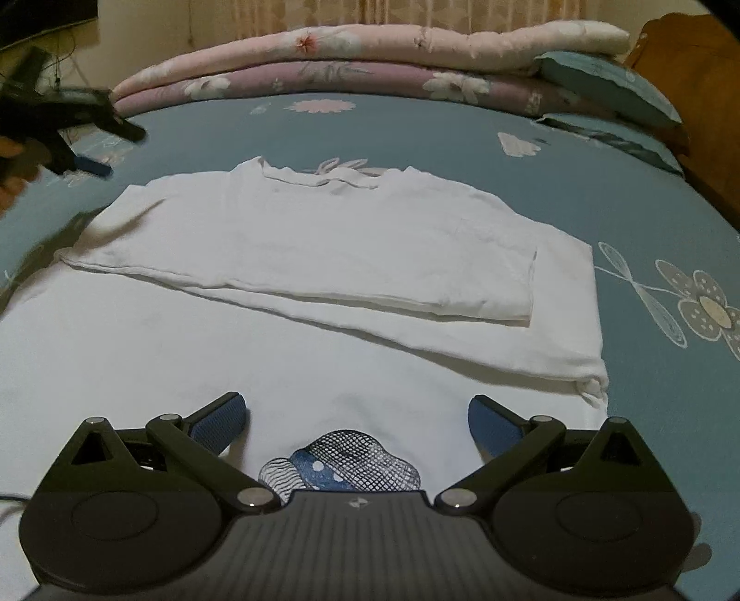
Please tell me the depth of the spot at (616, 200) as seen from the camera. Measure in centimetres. 33.1 centimetres
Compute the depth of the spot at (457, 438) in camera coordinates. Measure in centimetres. 13.5 centimetres
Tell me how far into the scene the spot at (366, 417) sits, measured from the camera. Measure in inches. 5.6 inches
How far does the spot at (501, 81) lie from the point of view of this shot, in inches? 25.5 inches
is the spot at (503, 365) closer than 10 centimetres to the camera no
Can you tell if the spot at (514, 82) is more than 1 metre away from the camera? no
